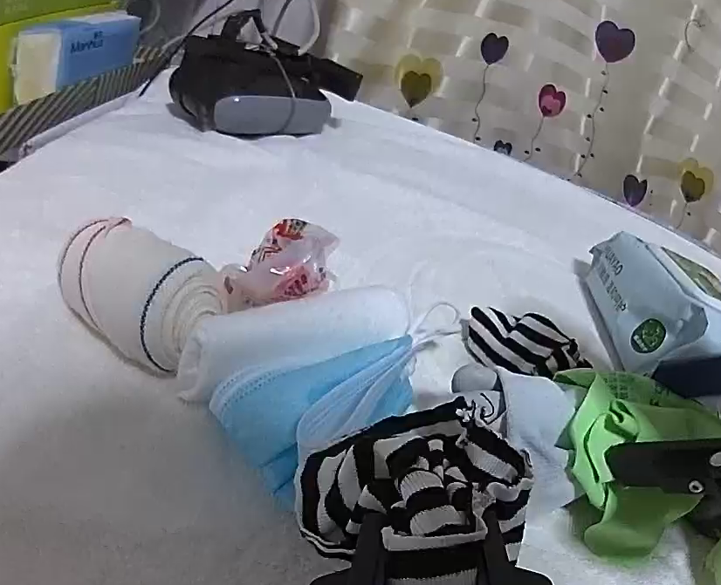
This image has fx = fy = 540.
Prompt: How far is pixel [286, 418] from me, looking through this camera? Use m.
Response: 0.170

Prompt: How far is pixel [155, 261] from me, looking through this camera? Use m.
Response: 0.194

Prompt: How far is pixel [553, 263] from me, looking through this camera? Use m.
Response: 0.399

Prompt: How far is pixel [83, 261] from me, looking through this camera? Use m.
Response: 0.200

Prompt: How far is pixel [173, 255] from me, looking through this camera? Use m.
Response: 0.198

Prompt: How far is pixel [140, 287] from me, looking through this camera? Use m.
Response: 0.186

